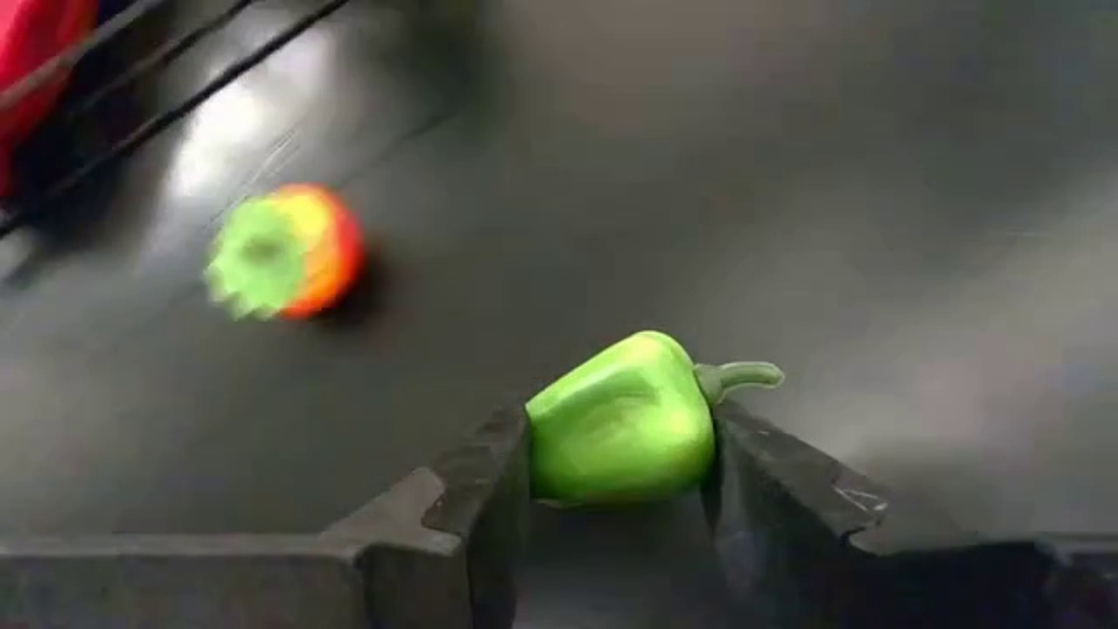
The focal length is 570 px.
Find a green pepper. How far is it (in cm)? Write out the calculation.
Position in the image: (610, 411)
Opposite edges: (649, 330), (663, 497)
Apparent span = √((663 − 649)² + (497 − 330)²) = 168 px
Real span ≈ 2.8 cm
Distance = focal length × real span / apparent span = 570 × 2.8 / 168 = 9.5 cm
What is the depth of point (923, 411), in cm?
13.1
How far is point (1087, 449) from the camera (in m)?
0.12
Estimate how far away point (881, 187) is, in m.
0.14
